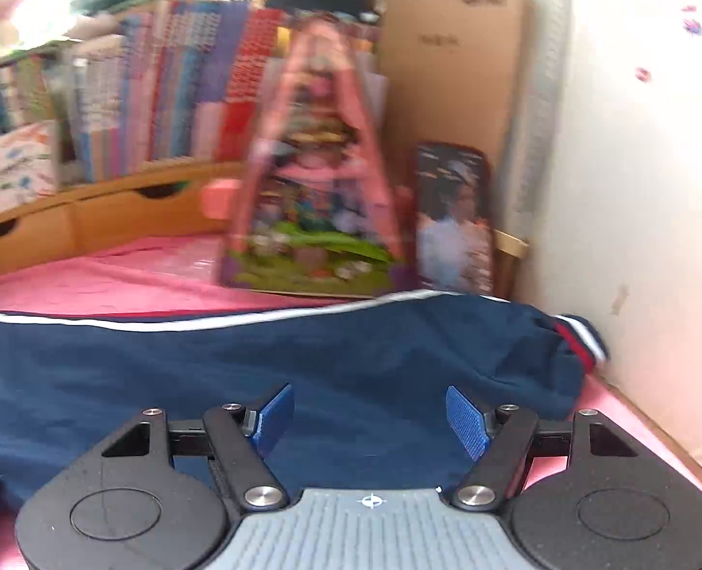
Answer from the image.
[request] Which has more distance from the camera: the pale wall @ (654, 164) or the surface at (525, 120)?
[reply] The surface at (525, 120).
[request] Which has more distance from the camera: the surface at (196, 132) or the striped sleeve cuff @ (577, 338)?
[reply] The surface at (196, 132).
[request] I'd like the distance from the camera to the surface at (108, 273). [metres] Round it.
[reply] 0.33 metres.
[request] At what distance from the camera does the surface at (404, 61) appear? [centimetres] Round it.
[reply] 35 centimetres.
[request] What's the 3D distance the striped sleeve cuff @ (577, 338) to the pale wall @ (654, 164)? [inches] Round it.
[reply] 6 inches.
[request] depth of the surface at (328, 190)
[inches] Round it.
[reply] 11 inches.
